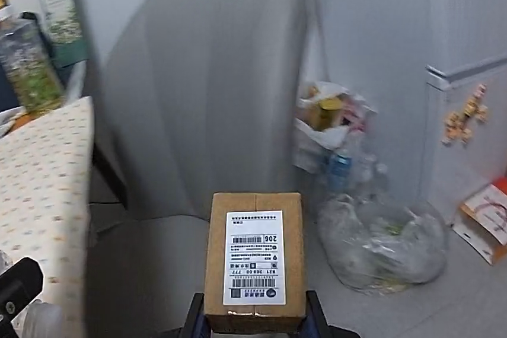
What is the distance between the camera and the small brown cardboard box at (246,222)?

~12.4 cm

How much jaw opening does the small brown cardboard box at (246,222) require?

~3.1 cm

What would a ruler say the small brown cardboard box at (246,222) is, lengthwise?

~4.8 cm

